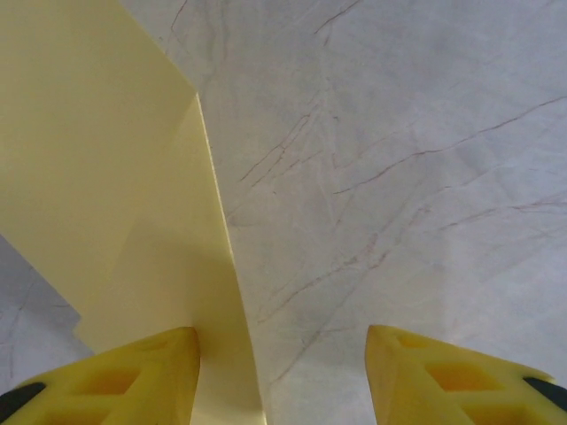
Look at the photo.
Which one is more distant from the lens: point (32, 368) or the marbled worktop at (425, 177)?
point (32, 368)
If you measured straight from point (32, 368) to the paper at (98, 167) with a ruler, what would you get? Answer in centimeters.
8.7cm
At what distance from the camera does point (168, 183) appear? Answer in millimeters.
123mm
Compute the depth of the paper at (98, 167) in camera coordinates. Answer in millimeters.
128mm
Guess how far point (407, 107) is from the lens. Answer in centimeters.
10.7cm
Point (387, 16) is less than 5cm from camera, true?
no
